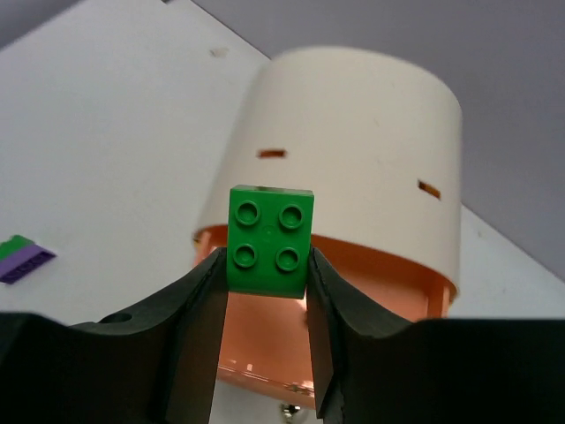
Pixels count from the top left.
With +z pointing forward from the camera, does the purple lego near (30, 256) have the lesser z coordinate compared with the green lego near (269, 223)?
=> no
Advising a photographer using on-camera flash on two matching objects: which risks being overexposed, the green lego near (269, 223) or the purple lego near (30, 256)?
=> the green lego
